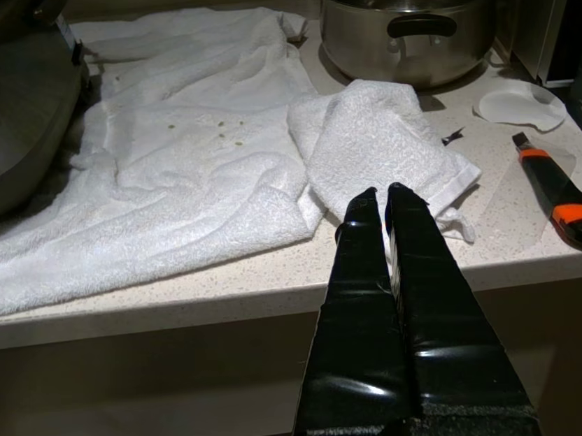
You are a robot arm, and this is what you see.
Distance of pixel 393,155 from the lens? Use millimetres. Close to 420 mm.
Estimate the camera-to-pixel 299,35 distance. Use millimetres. Maybe 723 mm.
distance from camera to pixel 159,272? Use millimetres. 424 mm, roughly.
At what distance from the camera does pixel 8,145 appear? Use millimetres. Its depth is about 459 mm.
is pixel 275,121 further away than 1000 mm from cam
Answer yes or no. No
